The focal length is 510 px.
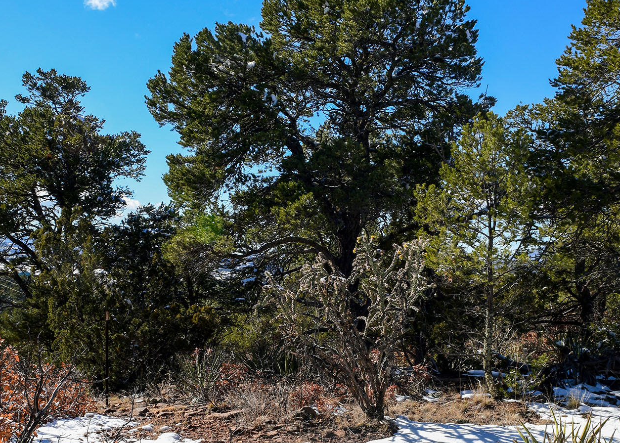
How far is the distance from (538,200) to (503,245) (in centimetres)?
104

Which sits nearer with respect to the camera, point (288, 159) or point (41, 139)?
point (288, 159)

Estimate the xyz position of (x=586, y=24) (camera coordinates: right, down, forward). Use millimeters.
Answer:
(5064, -3562, 10363)

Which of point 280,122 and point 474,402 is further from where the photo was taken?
point 280,122

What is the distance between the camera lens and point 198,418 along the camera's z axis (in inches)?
239

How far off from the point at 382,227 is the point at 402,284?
241 inches

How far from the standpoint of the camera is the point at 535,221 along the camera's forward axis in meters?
9.33

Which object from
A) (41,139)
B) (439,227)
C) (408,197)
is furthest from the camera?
(41,139)

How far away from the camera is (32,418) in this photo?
219cm

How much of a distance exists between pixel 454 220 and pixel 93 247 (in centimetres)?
664

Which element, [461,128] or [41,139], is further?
[41,139]

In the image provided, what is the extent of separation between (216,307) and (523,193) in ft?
22.0

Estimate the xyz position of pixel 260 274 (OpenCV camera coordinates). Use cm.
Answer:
(-117, 126, 1190)

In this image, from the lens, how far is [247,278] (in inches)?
477

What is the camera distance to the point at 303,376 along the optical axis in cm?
852

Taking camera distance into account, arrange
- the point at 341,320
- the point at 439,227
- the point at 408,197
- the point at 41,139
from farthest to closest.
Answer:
the point at 41,139
the point at 408,197
the point at 439,227
the point at 341,320

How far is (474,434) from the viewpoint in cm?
548

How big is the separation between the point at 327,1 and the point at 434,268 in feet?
21.5

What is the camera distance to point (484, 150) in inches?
340

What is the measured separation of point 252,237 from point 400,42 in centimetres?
529

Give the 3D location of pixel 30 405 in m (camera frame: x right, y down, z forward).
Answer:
(-1.45, 0.95, 2.46)

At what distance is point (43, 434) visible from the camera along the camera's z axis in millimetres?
4933

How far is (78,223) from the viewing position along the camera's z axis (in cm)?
941
